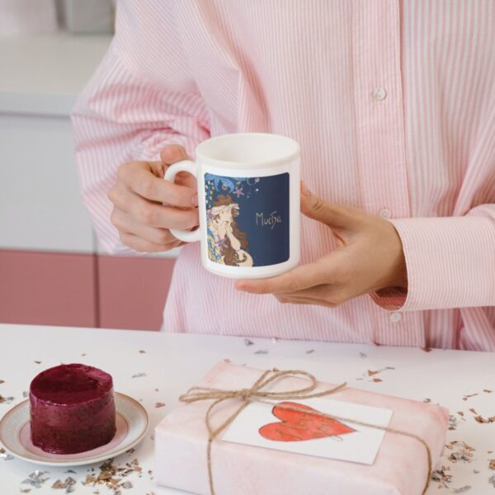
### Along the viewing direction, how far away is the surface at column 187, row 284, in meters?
1.43

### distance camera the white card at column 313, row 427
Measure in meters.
1.05

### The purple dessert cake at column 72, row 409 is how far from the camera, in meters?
1.08

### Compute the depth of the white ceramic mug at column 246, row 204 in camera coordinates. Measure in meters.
1.08

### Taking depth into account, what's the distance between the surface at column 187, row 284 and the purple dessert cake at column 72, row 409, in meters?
0.37

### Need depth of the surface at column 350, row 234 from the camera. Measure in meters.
1.22

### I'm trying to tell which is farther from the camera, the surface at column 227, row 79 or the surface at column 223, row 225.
surface at column 227, row 79

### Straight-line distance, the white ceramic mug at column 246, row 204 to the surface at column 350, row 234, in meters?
0.17

